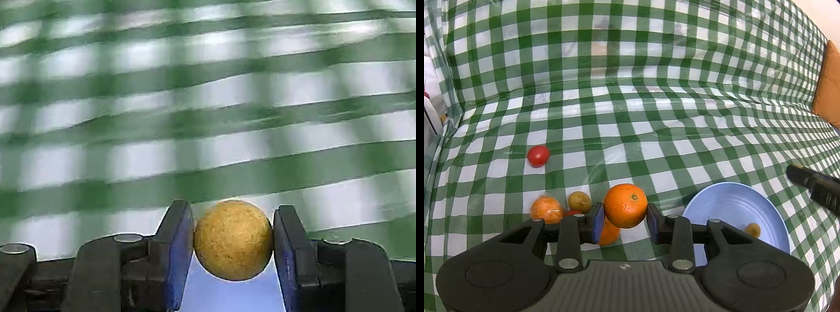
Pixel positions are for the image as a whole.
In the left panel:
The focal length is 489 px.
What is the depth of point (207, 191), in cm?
30.1
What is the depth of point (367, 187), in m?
0.297
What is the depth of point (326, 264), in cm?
10.3
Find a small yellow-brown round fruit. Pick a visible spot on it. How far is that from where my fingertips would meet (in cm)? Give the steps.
Where the fingertips would meet: at (242, 227), depth ≈ 12.9 cm
Small yellow-brown round fruit: at (232, 241), depth ≈ 13.2 cm
Forward = object depth - fingertip depth = 13.2 - 12.9 = 0.3 cm
Right of the fingertips ≈ -0.3 cm
Down from the fingertips ≈ 0.5 cm
Straight-line distance = sqrt(forward^2 + right^2 + down^2) = sqrt(0.3^2 + (-0.3)^2 + 0.5^2) = 0.7 cm
